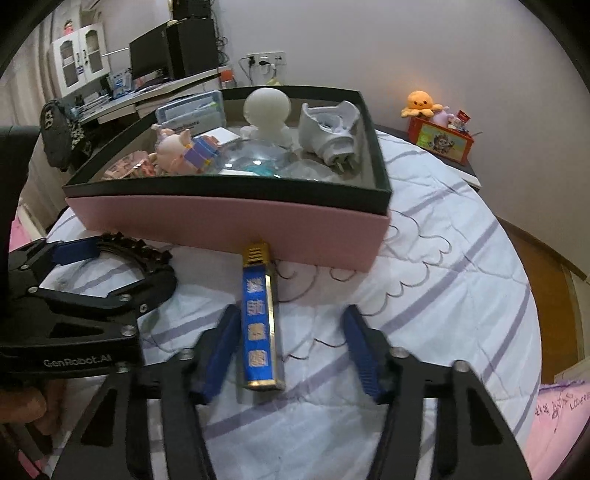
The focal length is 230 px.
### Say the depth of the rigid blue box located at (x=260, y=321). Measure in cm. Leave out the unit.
10.1

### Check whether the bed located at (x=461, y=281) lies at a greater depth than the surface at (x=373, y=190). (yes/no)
Yes.

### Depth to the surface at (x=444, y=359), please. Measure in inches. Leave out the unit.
3.7

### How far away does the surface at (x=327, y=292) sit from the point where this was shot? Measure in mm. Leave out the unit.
127

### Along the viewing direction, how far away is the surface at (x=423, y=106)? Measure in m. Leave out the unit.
0.754

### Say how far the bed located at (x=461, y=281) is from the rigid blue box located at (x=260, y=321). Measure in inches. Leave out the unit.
5.3

